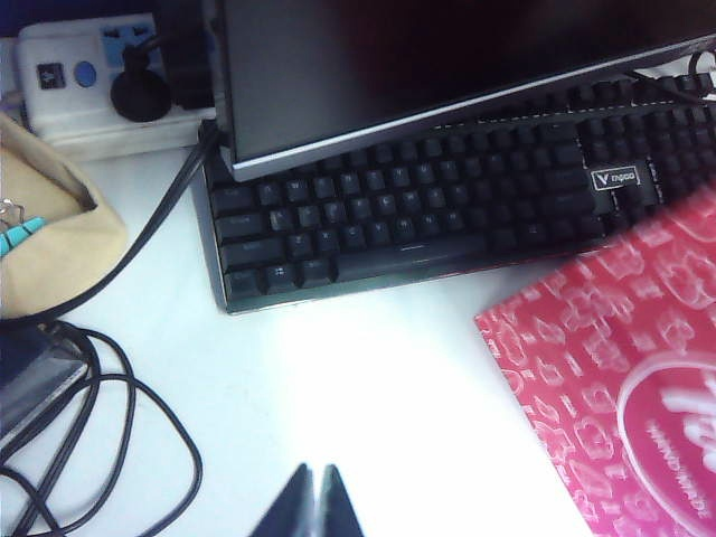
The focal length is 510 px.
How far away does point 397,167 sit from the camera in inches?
14.47

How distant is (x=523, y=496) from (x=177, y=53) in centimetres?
38.1

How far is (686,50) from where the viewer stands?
0.326 metres

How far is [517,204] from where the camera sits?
38.3 centimetres

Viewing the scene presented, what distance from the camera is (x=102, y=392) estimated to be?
324mm

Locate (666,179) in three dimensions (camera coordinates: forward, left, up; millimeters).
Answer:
(418, -244, 74)

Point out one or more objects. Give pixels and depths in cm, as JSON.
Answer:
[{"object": "paper bag", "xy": [627, 380], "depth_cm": 29.1}, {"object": "power strip", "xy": [84, 84], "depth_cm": 34.4}, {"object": "beige pouch", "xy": [45, 241], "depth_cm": 31.4}]

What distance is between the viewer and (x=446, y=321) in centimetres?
38.7

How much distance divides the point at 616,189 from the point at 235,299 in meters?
0.308

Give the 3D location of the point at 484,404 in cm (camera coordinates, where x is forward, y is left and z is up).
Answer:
(37.5, -8.7, -9.9)

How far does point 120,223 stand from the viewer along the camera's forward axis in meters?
0.335

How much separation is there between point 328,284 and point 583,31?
20.8 centimetres

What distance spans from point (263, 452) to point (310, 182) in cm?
18.4

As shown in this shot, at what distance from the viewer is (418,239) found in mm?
363

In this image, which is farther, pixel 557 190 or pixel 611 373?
pixel 557 190

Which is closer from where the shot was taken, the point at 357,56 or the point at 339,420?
the point at 357,56

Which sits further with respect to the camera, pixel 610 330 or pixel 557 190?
pixel 557 190

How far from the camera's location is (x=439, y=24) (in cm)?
19.8
